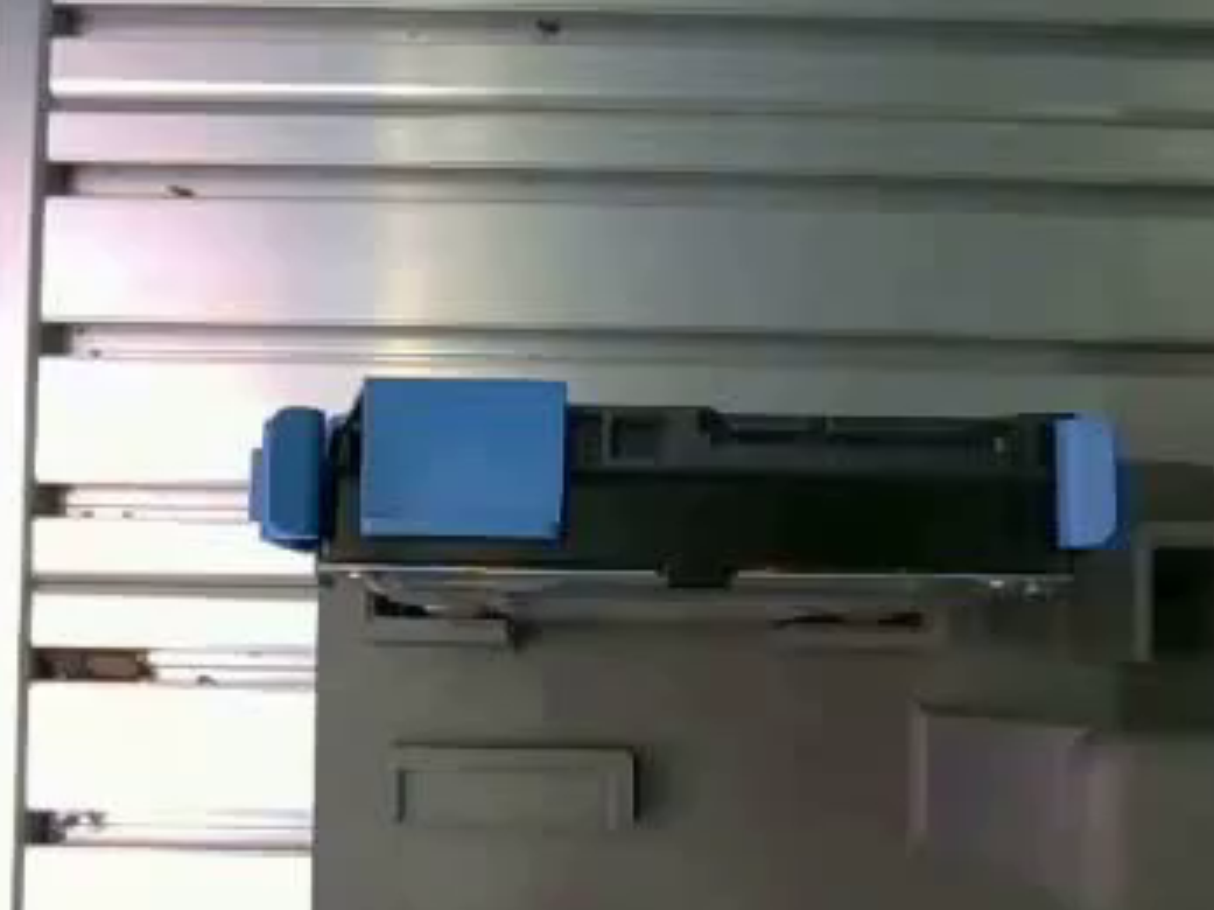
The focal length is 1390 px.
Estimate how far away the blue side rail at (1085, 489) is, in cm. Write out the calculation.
Physical size ≈ 1.7 cm
Edges: (1083, 414), (1087, 547)
Size in pixels = √((1087 − 1083)² + (547 − 414)²) = 133 px
Distance from the camera = focal length × physical size / size in pixels = 1390 × 1.7 / 133 = 17.8 cm
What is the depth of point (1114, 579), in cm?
30.1
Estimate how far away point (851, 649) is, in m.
0.33
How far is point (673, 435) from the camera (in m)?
0.18
